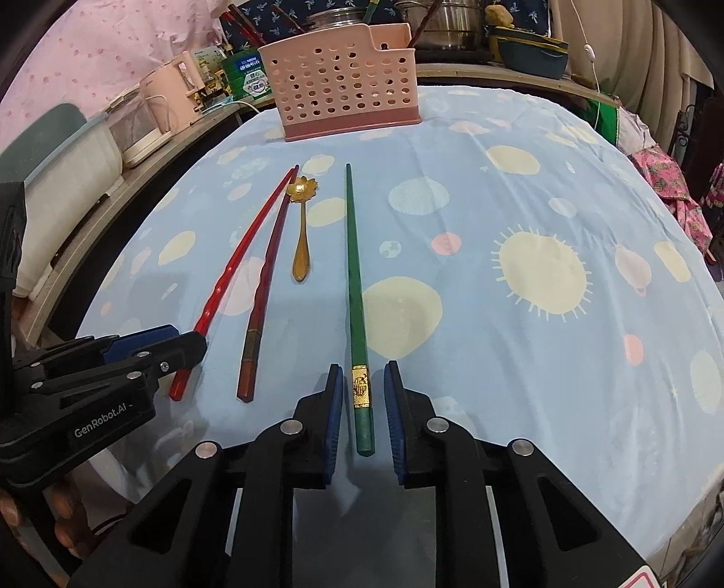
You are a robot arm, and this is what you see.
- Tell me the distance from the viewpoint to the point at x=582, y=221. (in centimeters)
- Somewhere near 15.8 centimeters.
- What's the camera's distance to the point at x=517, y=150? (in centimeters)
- It's roughly 22.4 centimeters from the lens.
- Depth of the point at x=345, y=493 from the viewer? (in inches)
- Maybe 3.8 inches.
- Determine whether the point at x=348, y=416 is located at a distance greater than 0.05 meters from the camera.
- Yep.
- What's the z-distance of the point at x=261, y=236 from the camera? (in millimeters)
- Depth: 206 millimeters.
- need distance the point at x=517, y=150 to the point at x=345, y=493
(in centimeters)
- Straight line: 31.3 centimeters.
